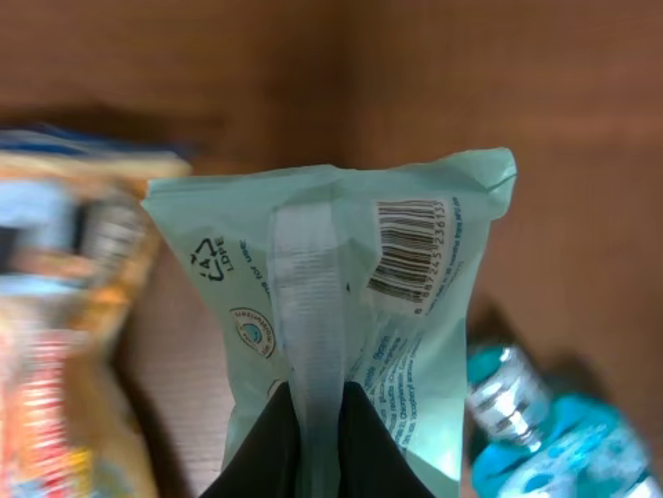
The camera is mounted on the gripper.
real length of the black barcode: 2 cm
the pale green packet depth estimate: 9 cm
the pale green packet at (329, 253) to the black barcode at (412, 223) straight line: 2 cm
